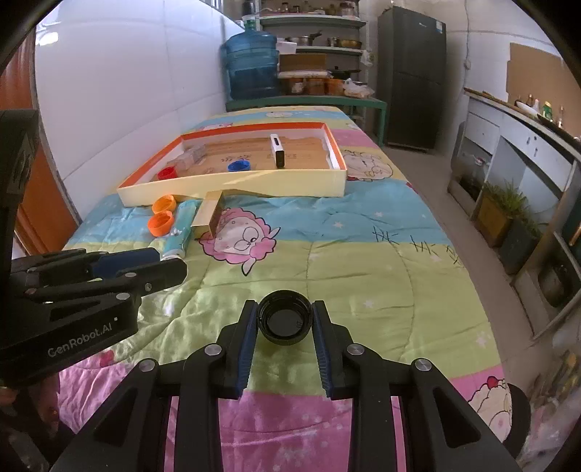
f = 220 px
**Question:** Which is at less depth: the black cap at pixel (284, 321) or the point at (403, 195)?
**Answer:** the black cap at pixel (284, 321)

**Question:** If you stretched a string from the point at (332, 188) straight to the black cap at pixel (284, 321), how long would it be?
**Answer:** about 6.5 inches

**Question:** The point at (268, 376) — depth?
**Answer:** about 4.5 inches

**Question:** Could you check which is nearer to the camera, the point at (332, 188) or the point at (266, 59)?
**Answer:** the point at (332, 188)

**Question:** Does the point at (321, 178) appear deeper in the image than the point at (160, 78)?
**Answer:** no

